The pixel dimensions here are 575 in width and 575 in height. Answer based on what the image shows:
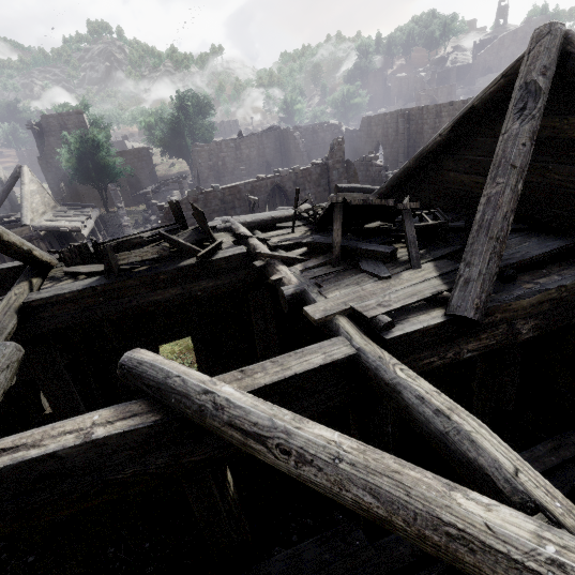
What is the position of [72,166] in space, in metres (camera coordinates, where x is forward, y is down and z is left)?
(30.23, -10.73, 19.17)

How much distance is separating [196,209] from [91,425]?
530cm

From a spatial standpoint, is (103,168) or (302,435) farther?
(103,168)

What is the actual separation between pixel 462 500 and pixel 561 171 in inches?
238

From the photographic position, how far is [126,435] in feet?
10.8

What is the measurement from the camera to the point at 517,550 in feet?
5.93

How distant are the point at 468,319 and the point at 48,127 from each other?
1780 inches

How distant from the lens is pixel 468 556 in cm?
188

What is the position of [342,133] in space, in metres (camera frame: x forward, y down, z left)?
(46.60, -20.28, -7.18)

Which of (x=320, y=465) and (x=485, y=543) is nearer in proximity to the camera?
(x=485, y=543)

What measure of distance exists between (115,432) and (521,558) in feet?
10.7

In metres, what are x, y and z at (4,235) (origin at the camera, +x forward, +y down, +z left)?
(5.89, -0.92, 4.99)

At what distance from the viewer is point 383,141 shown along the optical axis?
3994 cm

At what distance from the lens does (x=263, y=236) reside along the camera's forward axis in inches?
344

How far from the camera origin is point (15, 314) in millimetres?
5968

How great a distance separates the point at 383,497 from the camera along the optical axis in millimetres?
2141

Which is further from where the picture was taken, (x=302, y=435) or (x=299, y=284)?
(x=299, y=284)

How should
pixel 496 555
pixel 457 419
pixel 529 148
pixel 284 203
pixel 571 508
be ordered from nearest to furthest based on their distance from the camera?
pixel 496 555 < pixel 571 508 < pixel 457 419 < pixel 529 148 < pixel 284 203

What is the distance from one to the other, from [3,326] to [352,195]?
7.55 m

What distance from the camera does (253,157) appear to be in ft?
133

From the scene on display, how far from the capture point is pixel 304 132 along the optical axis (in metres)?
42.3

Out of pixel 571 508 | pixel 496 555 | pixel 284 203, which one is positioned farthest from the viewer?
pixel 284 203

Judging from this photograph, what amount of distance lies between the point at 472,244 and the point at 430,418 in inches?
101
